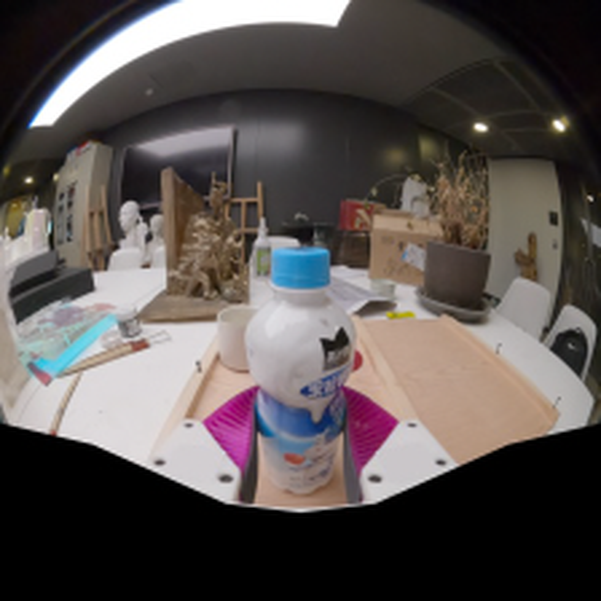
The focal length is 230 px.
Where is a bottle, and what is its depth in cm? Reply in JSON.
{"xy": [301, 344], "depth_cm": 9.5}
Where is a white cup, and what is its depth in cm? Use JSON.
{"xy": [237, 347], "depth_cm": 32.9}
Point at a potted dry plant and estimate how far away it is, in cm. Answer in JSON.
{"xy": [454, 275], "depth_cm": 54.3}
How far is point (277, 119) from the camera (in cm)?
207.0
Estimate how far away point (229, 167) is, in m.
2.153
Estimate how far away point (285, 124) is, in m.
2.102
